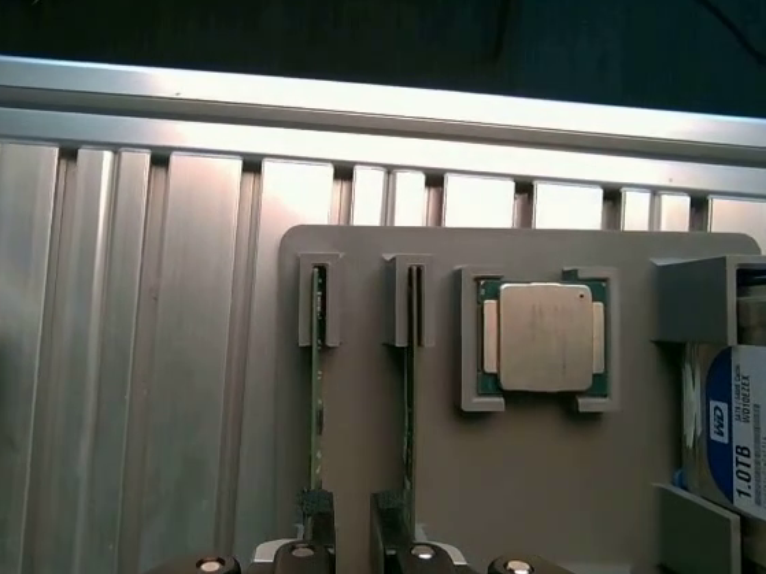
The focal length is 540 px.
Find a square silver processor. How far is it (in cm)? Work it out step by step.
Location: (544, 318)
Edges: (545, 284), (545, 391)
Size in the image = 391 - 284 = 107 px
True size ≈ 4.2 cm
Depth = focal length * true size / size in the image = 540 * 4.2 / 107 = 21.2 cm
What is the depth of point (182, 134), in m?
0.234
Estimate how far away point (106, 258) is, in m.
0.232
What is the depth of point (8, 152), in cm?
23.1
